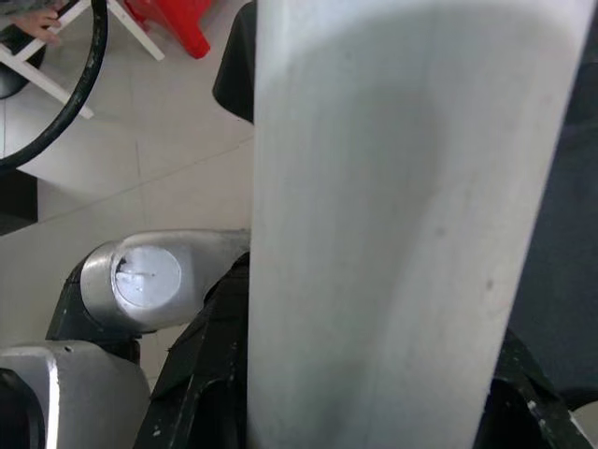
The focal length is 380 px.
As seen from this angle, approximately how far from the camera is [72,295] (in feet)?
1.05

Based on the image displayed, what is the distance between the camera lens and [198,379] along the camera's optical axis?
6.1 cm

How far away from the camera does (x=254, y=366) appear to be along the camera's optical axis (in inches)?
2.32

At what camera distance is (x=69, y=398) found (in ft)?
0.79

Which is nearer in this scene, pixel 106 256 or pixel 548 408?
pixel 548 408

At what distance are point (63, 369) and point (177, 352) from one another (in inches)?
9.13

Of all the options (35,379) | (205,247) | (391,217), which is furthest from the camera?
(205,247)

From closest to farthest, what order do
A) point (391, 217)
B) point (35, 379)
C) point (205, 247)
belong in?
point (391, 217)
point (35, 379)
point (205, 247)

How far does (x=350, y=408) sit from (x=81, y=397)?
0.850ft

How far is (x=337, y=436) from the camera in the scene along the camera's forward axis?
2.18 inches

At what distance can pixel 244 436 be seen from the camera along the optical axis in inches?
2.49

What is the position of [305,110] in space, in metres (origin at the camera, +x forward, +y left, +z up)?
(0.050, -0.001, 0.014)

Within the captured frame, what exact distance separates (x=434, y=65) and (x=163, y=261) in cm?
31.2

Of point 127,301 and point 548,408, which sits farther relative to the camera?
point 127,301

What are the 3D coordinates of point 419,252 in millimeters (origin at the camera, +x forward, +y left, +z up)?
(52, -17, -4)

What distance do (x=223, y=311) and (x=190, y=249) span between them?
0.922 feet

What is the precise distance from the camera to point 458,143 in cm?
4.8

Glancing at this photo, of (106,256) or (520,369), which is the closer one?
(520,369)

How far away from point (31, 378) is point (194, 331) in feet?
0.80

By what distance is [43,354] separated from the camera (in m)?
0.25

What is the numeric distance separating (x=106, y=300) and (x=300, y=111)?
1.013 ft

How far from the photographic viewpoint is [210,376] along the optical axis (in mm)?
62

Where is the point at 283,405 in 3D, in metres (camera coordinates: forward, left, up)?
(0.056, 0.002, -0.028)
